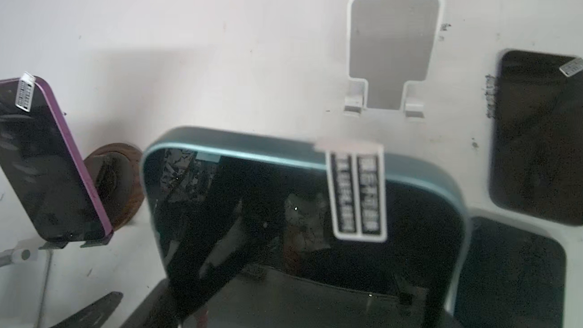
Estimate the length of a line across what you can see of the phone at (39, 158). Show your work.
Actual size: about 14.4 cm
Opposite edges: (0, 80), (80, 240)
Size in pixels = sqrt((80 - 0)^2 + (240 - 80)^2) = 179 px
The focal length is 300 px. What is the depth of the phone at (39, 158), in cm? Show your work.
Distance = focal length * actual size / size in pixels = 300 * 14.4 / 179 = 24.1 cm
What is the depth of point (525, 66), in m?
0.294
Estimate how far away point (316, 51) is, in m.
0.354
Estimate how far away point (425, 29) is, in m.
0.218
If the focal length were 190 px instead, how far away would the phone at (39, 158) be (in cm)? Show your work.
Distance = focal length * actual size / size in pixels = 190 * 14.4 / 179 = 15.3 cm
